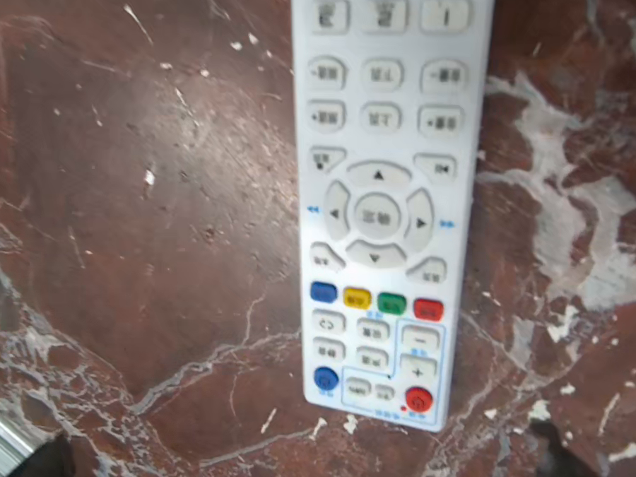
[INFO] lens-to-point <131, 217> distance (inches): 7.3
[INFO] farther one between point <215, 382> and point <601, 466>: point <215, 382>
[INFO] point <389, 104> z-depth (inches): 4.8
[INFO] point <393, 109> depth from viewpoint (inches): 4.8
